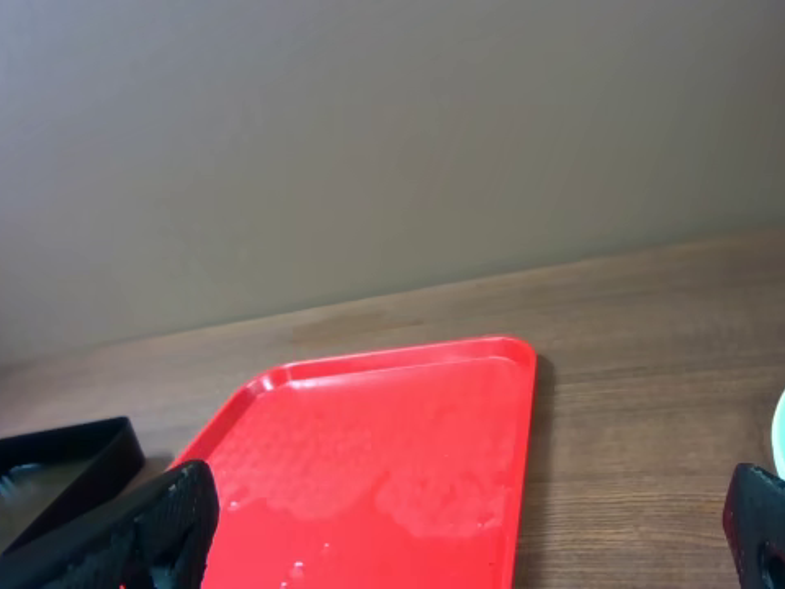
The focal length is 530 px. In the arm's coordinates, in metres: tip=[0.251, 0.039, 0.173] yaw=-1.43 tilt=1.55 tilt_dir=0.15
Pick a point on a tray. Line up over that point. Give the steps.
Tray: pixel (362, 449)
Going straight down, the gripper lands: below the image
Error right in the image ≈ -0.139 m
Error up in the image ≈ 0.246 m
Image right, in the arm's axes = (cos(yaw), sin(yaw)) = (cos(-1.43), sin(-1.43)) = (0.140, -0.990)
Image up, in the arm's axes = (-sin(yaw), cos(yaw)) = (0.990, 0.140)
Move = error right · image right + error up · image up = -0.139 · (0.140, -0.990) + 0.246 · (0.990, 0.140) = (0.224, 0.172) m
Goal = tip + move = (0.251, 0.039) + (0.224, 0.172) = (0.475, 0.211) m
Length of the move = √(0.224² + 0.172²) = 0.282 m
Already lined up (within 0.02 m)? 0.282 ≥ 0.02, so no
